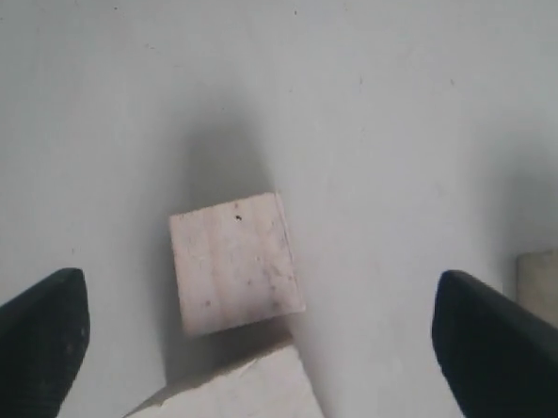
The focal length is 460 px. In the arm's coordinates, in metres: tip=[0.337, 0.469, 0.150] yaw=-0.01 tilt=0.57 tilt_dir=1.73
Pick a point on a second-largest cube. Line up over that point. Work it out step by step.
Second-largest cube: at (234, 261)
Spot straight below the gripper: (277, 285)
Offset right in the image ≈ -0.021 m
Offset up in the image ≈ 0.011 m
Image right, in the arm's axes = (cos(yaw), sin(yaw)) = (cos(-0.01), sin(-0.01)) = (1.000, -0.010)
Image up, in the arm's axes = (-sin(yaw), cos(yaw)) = (0.010, 1.000)
Move = offset right × image right + offset up × image up = -0.021 × (1.000, -0.010) + 0.011 × (0.010, 1.000) = (-0.021, 0.011) m
Goal = tip + move = (0.337, 0.469) + (-0.021, 0.011) = (0.316, 0.480) m
Distance to move = √((-0.021)² + 0.011²) = 0.024 m
Lined up already (within 0.02 m)? 0.024 ≥ 0.02, so no
